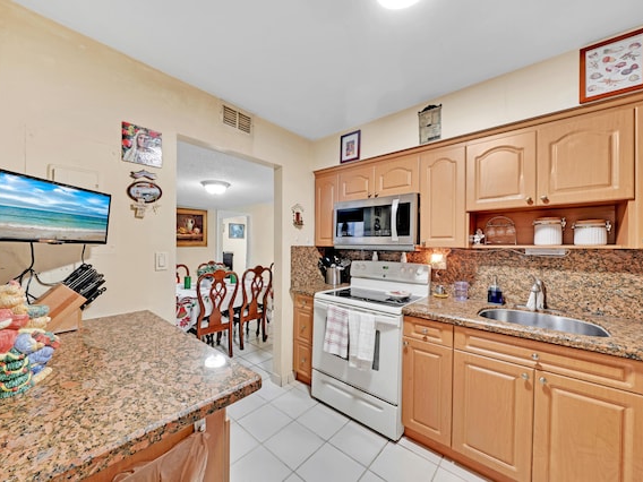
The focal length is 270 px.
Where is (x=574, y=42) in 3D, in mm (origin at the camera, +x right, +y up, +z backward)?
(1304, 1026, -1410)

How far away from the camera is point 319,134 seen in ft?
8.26

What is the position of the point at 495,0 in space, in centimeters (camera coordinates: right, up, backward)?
(74, 103, -116)

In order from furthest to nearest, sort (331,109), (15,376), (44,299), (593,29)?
(331,109)
(593,29)
(44,299)
(15,376)

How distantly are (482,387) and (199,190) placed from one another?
4452 mm

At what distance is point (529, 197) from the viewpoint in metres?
1.62

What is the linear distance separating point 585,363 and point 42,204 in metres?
2.34

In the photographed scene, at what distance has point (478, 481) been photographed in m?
1.47

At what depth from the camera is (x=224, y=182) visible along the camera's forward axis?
391 centimetres

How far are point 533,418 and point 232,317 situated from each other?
275 cm

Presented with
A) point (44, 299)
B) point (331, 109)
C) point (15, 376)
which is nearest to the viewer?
point (15, 376)

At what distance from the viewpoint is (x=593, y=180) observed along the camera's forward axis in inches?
56.9

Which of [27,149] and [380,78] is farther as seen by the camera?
[380,78]

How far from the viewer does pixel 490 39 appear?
4.53 feet

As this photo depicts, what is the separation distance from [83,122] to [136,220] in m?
0.54

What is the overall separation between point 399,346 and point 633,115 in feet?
5.60

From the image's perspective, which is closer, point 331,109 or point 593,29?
point 593,29

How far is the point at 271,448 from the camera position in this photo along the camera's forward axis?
1668 millimetres

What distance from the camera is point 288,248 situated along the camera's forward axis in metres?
2.46

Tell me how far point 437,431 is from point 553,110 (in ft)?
6.47

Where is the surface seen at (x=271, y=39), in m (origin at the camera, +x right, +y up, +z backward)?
(-0.26, 1.04, -1.37)

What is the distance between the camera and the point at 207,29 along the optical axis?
1308 millimetres

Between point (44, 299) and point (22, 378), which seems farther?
point (44, 299)
